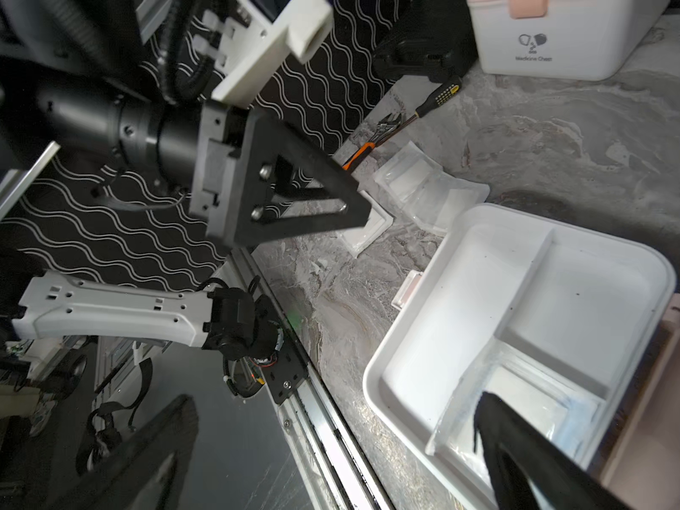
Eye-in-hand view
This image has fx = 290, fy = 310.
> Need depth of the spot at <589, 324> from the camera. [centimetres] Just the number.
22.6
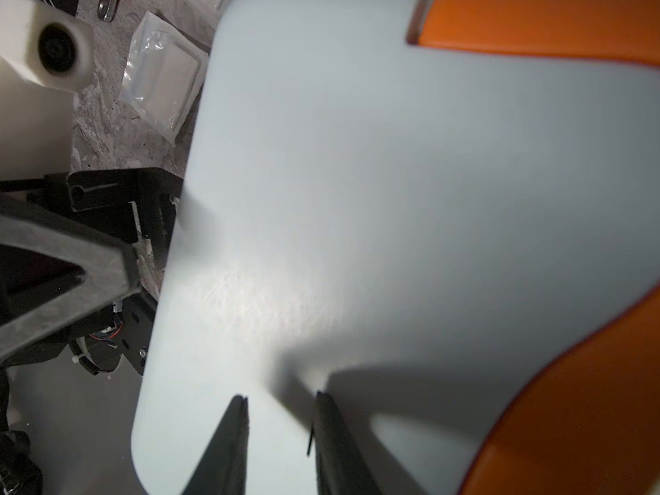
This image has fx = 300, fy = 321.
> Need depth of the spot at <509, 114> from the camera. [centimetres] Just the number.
7.2
